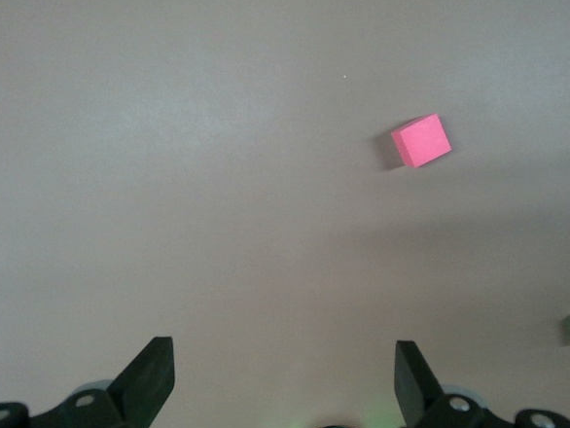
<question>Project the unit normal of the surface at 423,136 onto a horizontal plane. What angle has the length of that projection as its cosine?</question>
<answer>88°</answer>
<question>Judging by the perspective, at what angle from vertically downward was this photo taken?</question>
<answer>12°</answer>
